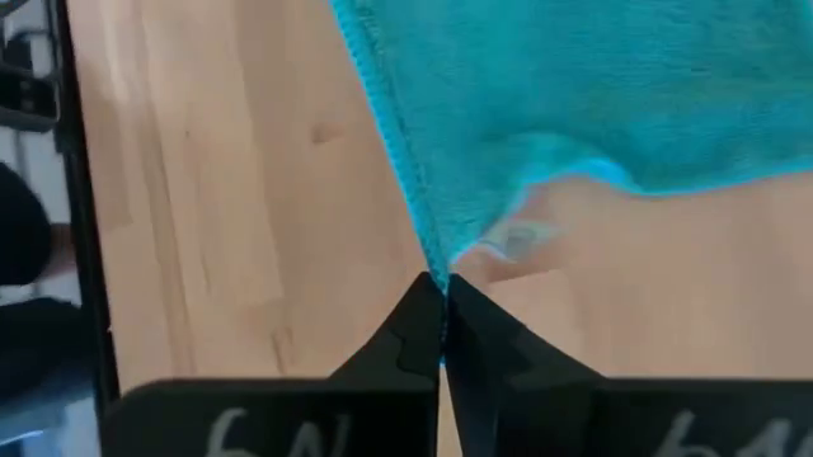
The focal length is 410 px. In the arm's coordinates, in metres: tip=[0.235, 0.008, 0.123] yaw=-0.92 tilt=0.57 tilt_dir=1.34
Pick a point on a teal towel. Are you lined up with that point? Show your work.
Teal towel: at (597, 88)
Where the gripper would land: (512, 275)
Offset right in the picture: about 0.046 m
Offset up in the picture: about 0.097 m
Picture right, in the arm's axes = (cos(yaw), sin(yaw)) = (cos(-0.92), sin(-0.92)) = (0.606, -0.796)
Picture up, in the arm's axes = (-sin(yaw), cos(yaw)) = (0.796, 0.606)
Move = offset right * picture right + offset up * picture up = 0.046 * (0.606, -0.796) + 0.097 * (0.796, 0.606) = (0.105, 0.022) m
New position = tip + move = (0.235, 0.008) + (0.105, 0.022) = (0.340, 0.030) m
Distance to move = sqrt(0.105^2 + 0.022^2) = 0.107 m
Lined up (within 0.02 m)? 0.107 >= 0.02, so no
